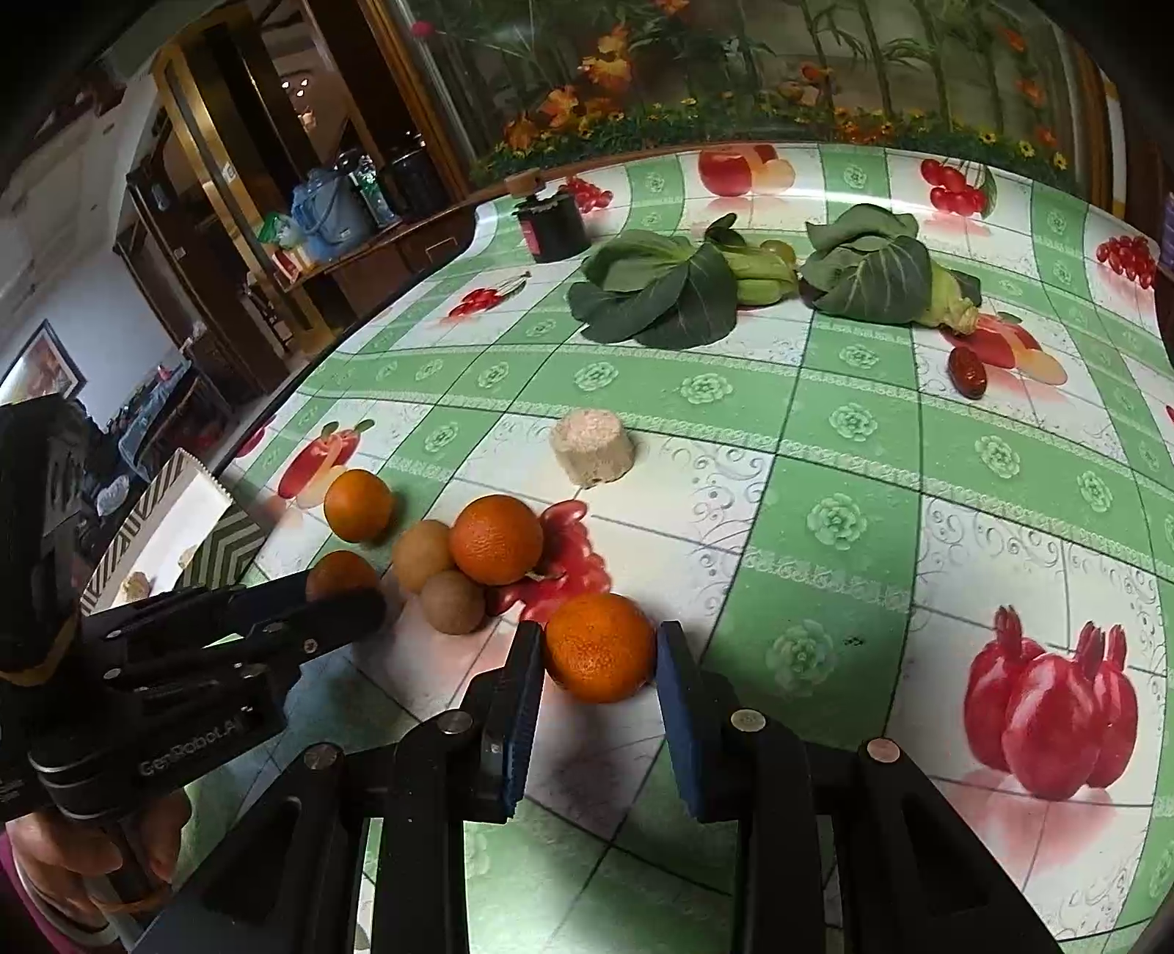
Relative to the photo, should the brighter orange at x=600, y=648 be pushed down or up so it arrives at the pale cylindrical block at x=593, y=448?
up
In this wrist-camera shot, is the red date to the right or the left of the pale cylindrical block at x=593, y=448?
right
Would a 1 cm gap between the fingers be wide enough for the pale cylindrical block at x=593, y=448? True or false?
false
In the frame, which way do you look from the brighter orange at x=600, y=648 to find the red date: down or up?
up
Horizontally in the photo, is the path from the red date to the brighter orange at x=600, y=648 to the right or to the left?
left
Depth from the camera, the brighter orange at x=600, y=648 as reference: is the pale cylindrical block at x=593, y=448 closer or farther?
farther
